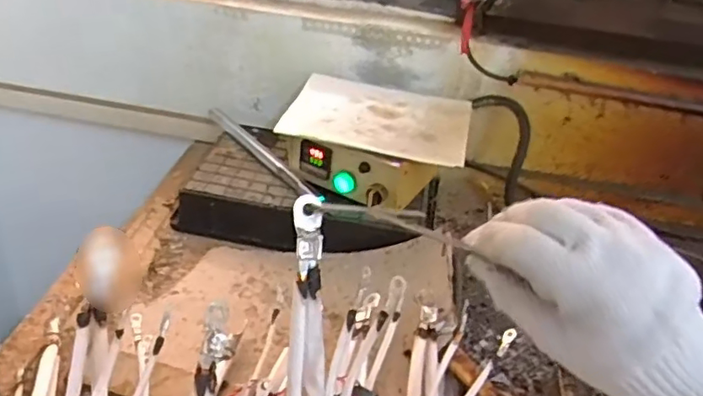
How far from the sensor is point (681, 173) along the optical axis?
1035 mm

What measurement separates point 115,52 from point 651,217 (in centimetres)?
101.0

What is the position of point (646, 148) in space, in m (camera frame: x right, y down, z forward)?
(0.503, -0.084, 1.007)

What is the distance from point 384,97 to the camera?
35.75 inches

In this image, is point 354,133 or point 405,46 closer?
point 354,133

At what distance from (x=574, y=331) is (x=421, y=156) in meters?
0.504

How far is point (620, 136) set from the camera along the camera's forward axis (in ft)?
3.228

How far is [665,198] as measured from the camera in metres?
1.063

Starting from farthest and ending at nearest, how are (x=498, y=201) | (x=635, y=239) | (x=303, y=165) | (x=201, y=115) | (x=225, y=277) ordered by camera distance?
(x=201, y=115), (x=498, y=201), (x=303, y=165), (x=225, y=277), (x=635, y=239)

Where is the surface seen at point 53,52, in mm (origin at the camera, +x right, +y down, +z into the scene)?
(-530, -258, 1048)

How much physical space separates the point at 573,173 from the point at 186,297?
2.284 feet

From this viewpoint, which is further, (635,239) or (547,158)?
(547,158)

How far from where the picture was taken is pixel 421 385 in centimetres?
59.3

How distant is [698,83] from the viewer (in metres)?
0.895

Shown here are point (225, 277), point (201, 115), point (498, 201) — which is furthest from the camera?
point (201, 115)

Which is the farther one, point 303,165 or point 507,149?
point 507,149

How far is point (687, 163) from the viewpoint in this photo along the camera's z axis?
1015 millimetres

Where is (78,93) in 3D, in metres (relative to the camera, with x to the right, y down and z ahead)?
(-0.512, -0.195, 1.107)

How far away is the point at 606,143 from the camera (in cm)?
99.1

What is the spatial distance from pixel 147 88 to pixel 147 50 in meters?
0.075

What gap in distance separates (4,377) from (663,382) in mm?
619

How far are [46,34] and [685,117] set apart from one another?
1.081 metres

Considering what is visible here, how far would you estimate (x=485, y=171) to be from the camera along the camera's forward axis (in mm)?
1020
